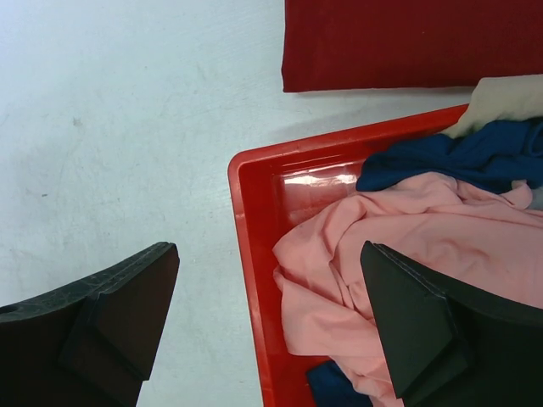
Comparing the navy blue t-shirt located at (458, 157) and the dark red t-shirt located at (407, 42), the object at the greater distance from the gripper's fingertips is the dark red t-shirt.
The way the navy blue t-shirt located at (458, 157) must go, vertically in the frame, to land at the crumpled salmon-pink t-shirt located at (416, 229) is down.
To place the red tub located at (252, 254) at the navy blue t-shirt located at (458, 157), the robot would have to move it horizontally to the right in the image.
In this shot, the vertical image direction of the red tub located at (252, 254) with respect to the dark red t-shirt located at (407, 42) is down.
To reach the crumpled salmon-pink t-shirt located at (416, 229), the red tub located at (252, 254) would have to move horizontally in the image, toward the right.
